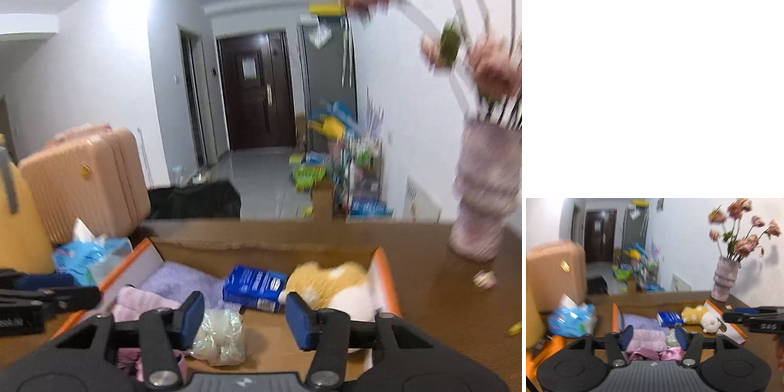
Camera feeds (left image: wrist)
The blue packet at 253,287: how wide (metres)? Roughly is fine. 0.07 m
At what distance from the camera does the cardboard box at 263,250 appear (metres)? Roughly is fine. 0.36 m
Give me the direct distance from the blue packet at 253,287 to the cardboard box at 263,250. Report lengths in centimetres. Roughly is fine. 5 cm
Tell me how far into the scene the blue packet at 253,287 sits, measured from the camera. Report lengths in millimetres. 339 mm
